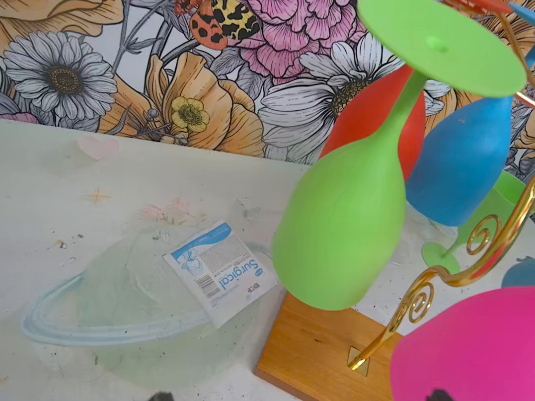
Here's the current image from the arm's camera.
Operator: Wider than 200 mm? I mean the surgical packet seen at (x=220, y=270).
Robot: no
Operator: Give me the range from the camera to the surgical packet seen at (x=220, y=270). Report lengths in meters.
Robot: Roughly 0.420 m.
